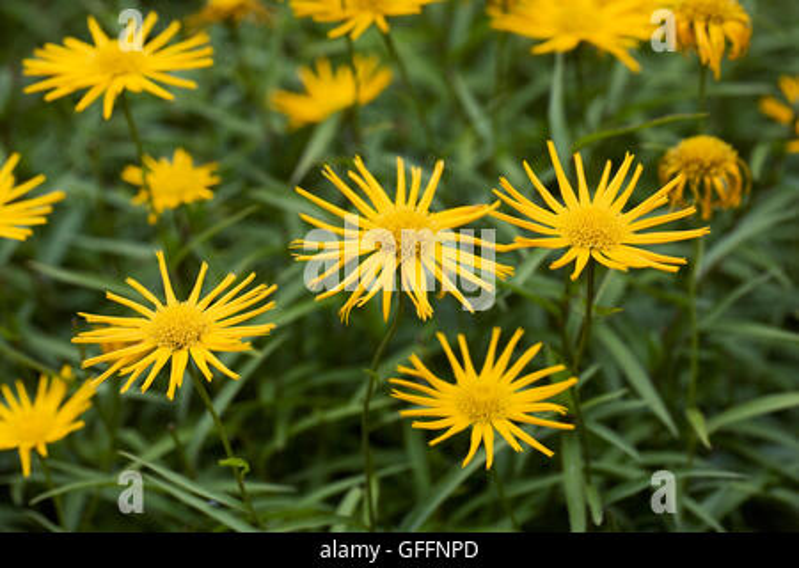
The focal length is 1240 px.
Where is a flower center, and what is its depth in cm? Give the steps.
Position in the image: (593, 228)
Edges: (563, 222), (624, 233)
Size in the image = √((624 - 563)² + (233 - 222)²) = 62 px
Actual size ≈ 1.4 cm
Distance = focal length × actual size / size in the image = 1240 × 1.4 / 62 = 28.0 cm
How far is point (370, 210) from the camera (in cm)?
29.4
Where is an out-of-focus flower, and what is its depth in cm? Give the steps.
Position in the image: (118, 64)
Edges: (25, 73), (212, 52)
Size in the image = √((212 - 25)² + (73 - 52)²) = 188 px
Actual size ≈ 5.1 cm
Distance = focal length × actual size / size in the image = 1240 × 5.1 / 188 = 33.6 cm
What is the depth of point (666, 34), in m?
0.341
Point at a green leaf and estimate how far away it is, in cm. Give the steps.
Position in the image: (636, 128)
Edges: (574, 146), (705, 112)
Size in the image = √((705 - 574)² + (146 - 112)²) = 135 px
Actual size ≈ 3.4 cm
Distance = focal length × actual size / size in the image = 1240 × 3.4 / 135 = 31.2 cm
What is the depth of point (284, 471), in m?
0.391
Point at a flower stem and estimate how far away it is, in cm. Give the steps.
Position in the image: (366, 414)
Edges: (370, 531), (398, 291)
Size in the image = √((398 - 370)² + (531 - 291)²) = 242 px
Actual size ≈ 6.0 cm
Distance = focal length × actual size / size in the image = 1240 × 6.0 / 242 = 30.7 cm
